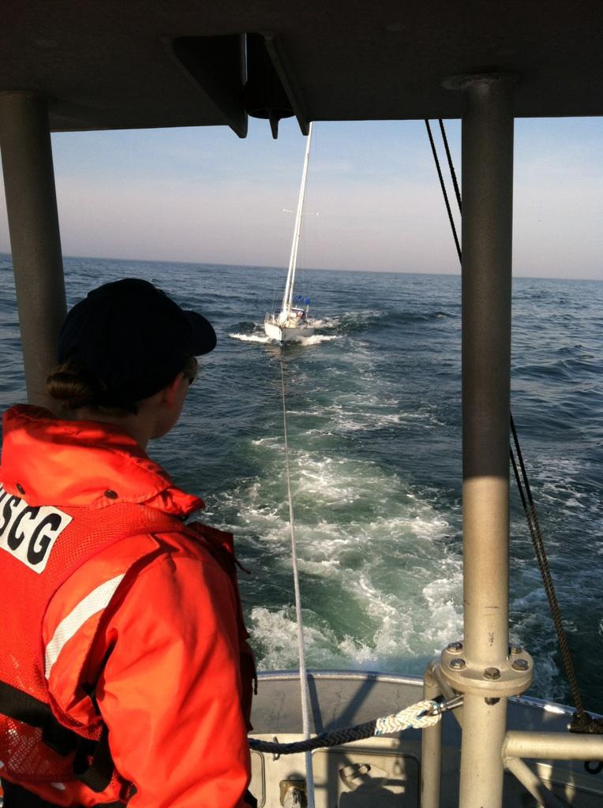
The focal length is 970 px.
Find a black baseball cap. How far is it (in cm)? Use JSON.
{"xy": [132, 339], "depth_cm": 160.8}
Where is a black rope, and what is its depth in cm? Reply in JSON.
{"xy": [443, 188], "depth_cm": 256.1}
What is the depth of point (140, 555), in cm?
144.4
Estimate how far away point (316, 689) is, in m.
3.137
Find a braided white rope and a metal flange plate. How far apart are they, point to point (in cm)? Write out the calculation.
Braided white rope: pixel (409, 718), depth ≈ 216.7 cm
Metal flange plate: pixel (487, 676), depth ≈ 210.9 cm
Difference across the image ≈ 19.5 cm
Depth difference = 216.7 - 210.9 = 5.8 cm
Total distance = sqrt(difference across the image^2 + depth difference^2) = sqrt(19.5^2 + 5.8^2) = 20.3 cm
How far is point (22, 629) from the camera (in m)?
1.539
